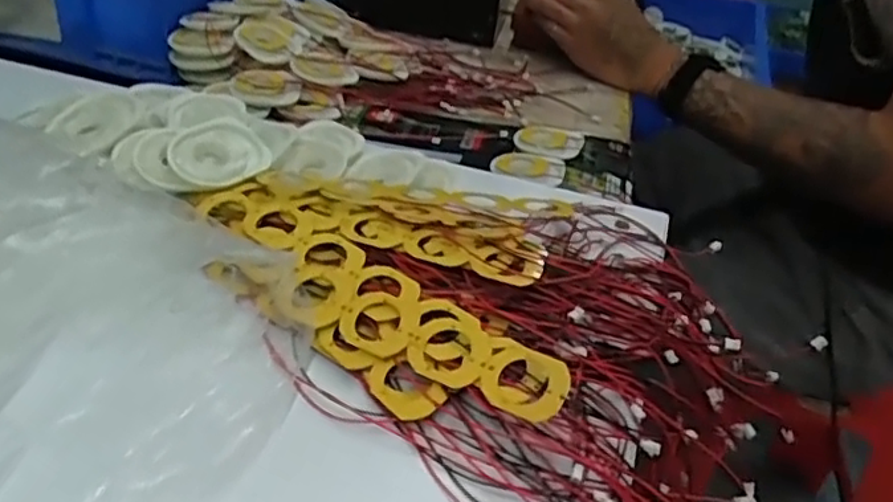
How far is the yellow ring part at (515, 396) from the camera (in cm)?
33.9
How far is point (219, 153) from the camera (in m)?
0.456
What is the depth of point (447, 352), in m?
0.352
